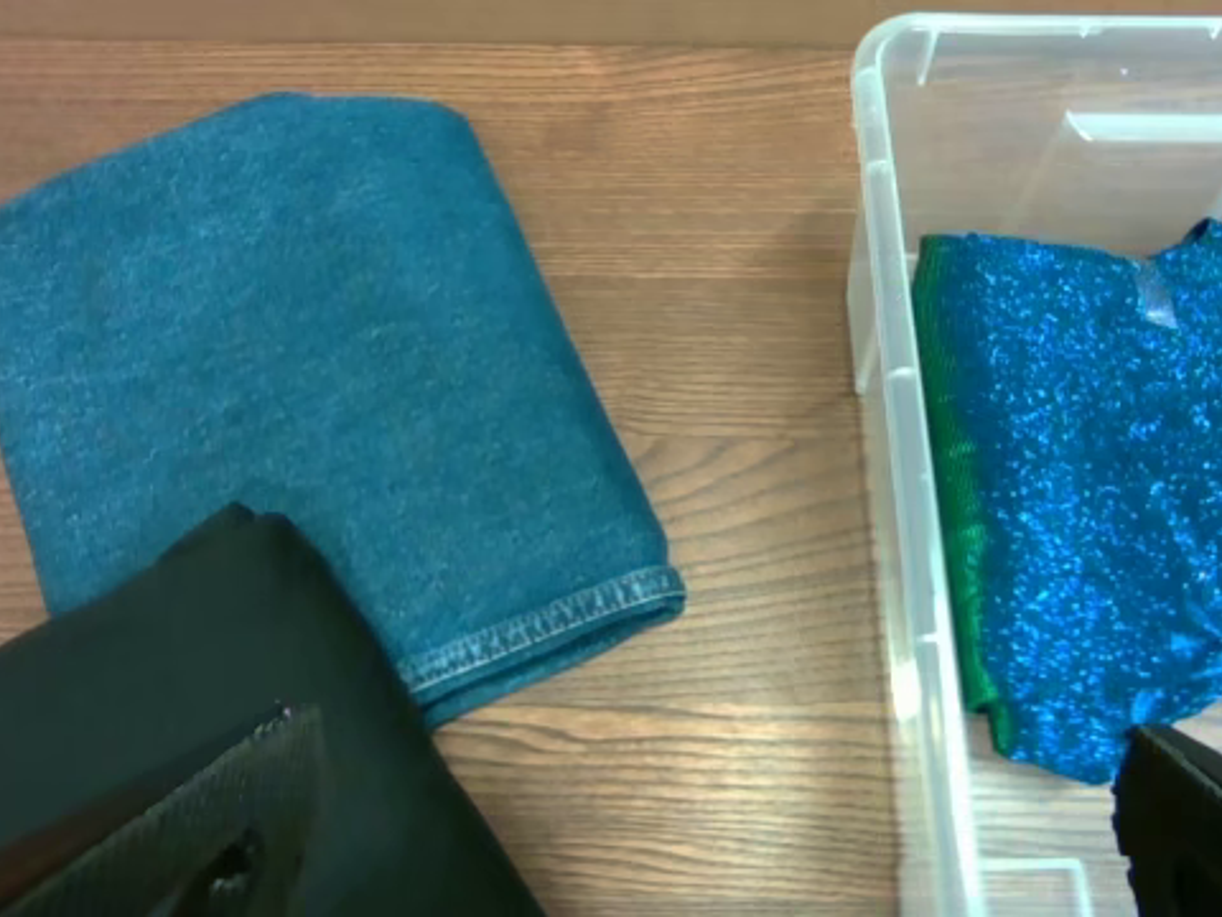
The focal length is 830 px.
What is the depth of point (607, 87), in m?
0.475
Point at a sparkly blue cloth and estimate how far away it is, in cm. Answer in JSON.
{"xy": [1213, 546], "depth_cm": 32.8}
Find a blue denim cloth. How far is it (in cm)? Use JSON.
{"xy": [268, 332], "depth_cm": 34.4}
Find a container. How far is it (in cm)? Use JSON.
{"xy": [1060, 128], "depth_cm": 34.2}
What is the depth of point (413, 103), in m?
0.398
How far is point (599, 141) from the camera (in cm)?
45.9
